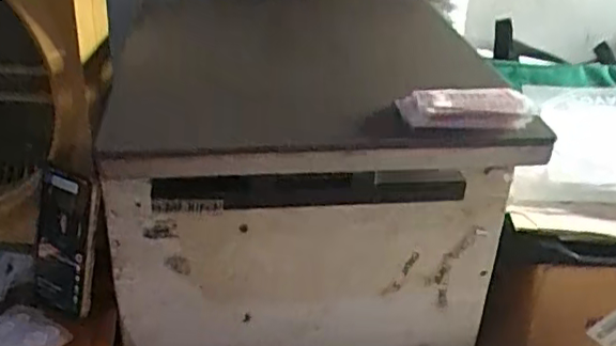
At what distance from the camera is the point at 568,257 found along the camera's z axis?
826 millimetres

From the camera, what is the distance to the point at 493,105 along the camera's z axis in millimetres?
574

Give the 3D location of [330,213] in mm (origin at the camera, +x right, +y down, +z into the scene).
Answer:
(25, 43, 700)

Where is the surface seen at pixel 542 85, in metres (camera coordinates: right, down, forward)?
(0.386, -0.143, 1.080)

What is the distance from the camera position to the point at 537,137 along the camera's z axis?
543mm

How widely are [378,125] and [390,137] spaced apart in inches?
0.61

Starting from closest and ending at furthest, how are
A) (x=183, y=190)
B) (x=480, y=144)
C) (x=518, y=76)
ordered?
(x=480, y=144) < (x=183, y=190) < (x=518, y=76)

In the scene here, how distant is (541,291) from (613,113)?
0.349 meters

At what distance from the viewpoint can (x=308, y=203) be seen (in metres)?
0.682

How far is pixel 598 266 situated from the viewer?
32.60 inches

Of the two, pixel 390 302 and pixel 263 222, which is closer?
pixel 263 222

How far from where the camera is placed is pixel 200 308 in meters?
0.789

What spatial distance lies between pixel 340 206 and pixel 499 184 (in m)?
0.175

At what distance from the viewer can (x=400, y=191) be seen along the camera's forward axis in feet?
2.184

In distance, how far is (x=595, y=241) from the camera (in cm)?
83.9

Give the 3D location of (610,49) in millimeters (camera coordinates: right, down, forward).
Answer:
(588, -240, 1278)

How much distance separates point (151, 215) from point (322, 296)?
24.5 centimetres

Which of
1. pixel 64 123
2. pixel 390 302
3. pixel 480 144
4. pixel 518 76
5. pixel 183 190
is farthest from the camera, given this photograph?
pixel 518 76

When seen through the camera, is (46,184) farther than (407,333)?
No

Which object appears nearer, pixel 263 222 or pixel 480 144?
pixel 480 144

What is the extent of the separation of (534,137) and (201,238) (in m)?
0.400

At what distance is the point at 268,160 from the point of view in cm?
54.1

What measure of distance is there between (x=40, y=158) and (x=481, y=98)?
0.492 metres
